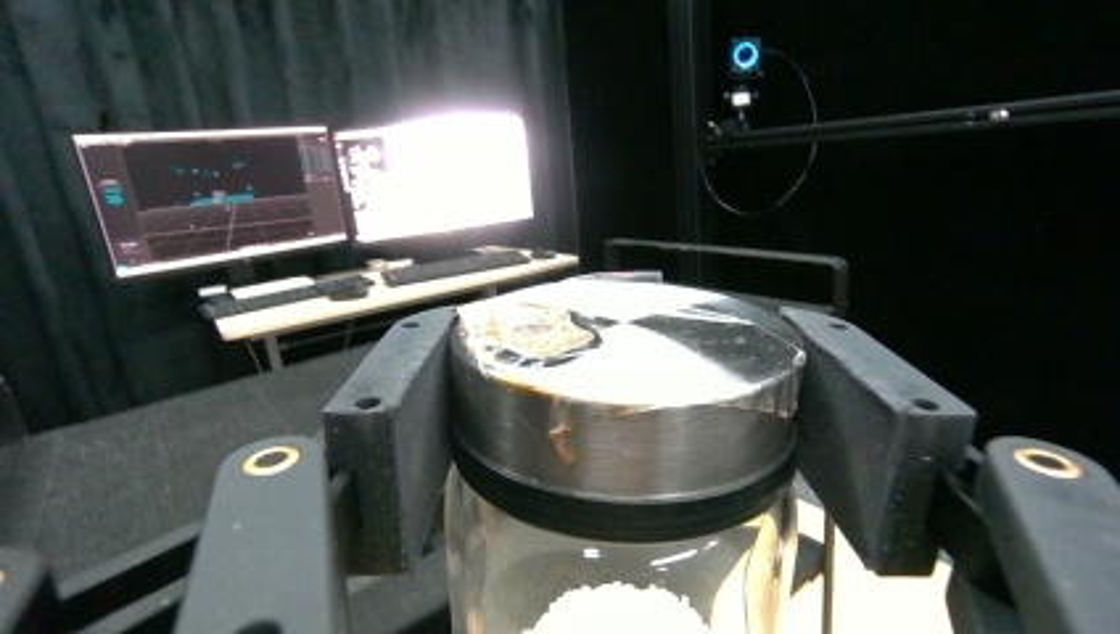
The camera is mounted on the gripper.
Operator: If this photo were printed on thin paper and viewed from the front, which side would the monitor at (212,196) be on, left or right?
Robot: left
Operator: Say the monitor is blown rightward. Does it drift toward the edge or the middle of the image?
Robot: the middle
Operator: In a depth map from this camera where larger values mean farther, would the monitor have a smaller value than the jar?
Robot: no
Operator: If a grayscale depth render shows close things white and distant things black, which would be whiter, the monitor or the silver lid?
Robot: the silver lid
